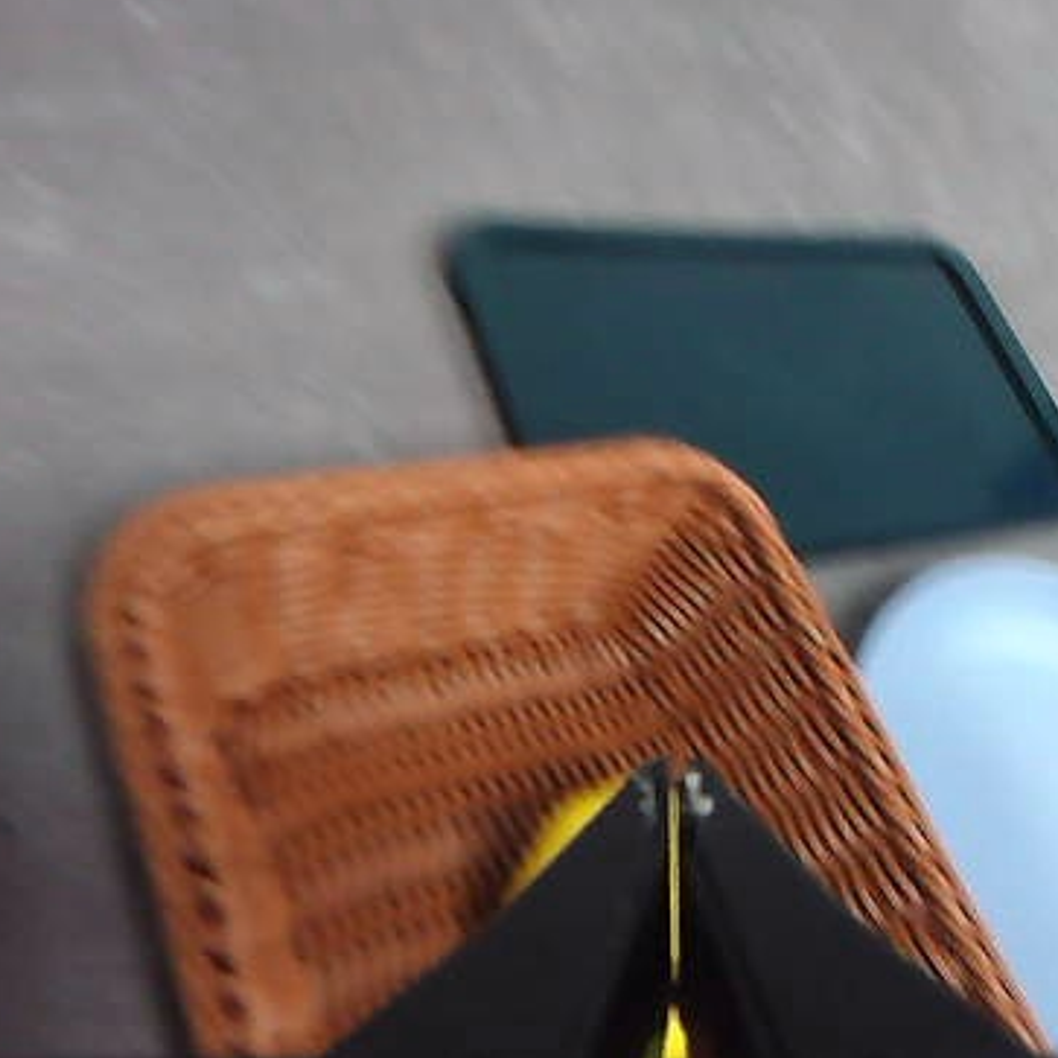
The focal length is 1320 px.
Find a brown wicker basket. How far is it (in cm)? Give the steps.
Location: (365, 668)
Edge pixels: (117, 755), (883, 740)
Size in the image = √((883 − 117)² + (755 − 740)²) = 766 px
True size ≈ 20.2 cm
Depth = focal length × true size / size in the image = 1320 × 20.2 / 766 = 34.8 cm
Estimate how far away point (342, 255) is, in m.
0.482
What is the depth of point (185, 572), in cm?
32.4
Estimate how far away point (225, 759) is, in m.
0.348
